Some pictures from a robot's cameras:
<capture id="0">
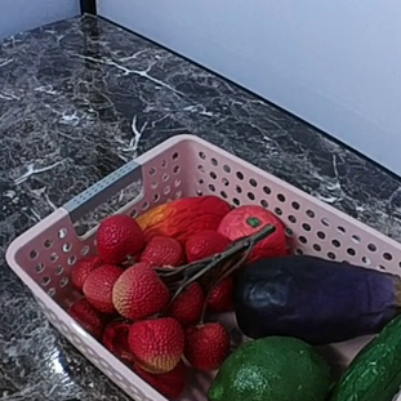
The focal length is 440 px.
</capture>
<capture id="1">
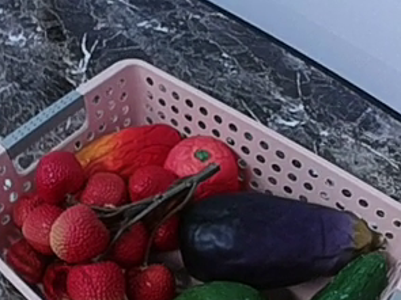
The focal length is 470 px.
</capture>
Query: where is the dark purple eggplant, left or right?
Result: Right.
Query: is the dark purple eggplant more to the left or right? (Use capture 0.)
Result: Right.
